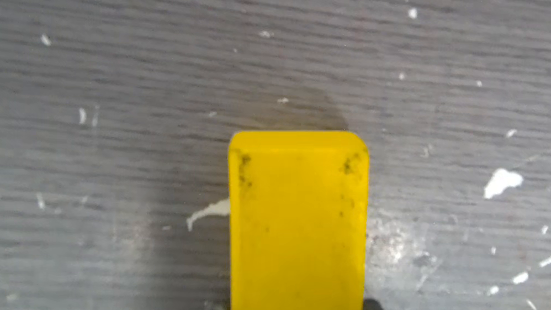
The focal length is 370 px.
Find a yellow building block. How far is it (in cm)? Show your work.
Pixel: (324, 182)
Edge pixels: (231, 294), (363, 294)
Size in pixels = 363 - 231 = 132 px
Physical size ≈ 2.7 cm
Depth = focal length × physical size / size in pixels = 370 × 2.7 / 132 = 7.6 cm
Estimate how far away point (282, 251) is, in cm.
7.3
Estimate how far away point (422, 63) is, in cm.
8.8
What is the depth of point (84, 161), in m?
0.084
